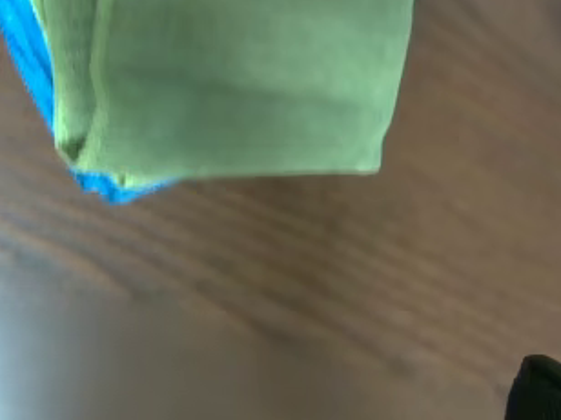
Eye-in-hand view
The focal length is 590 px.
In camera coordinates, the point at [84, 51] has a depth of 20.3 cm.
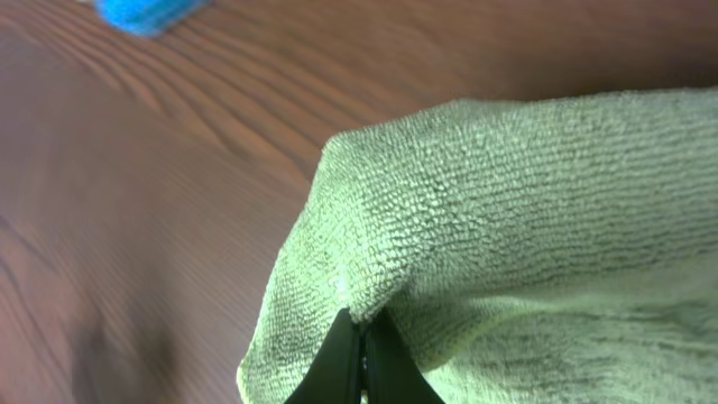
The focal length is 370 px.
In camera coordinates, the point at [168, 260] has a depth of 25.9 cm.
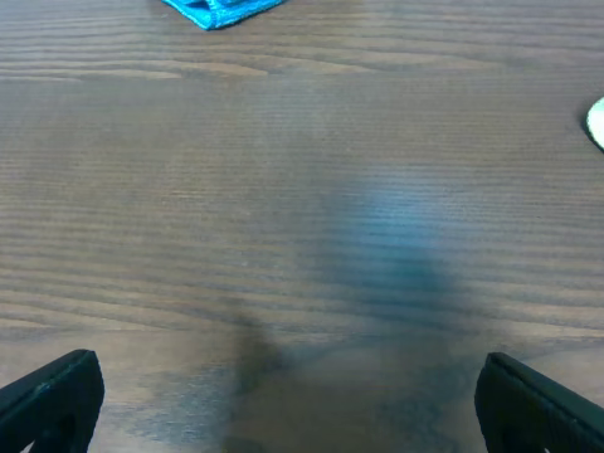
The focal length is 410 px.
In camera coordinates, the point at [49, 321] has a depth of 19.4 cm.
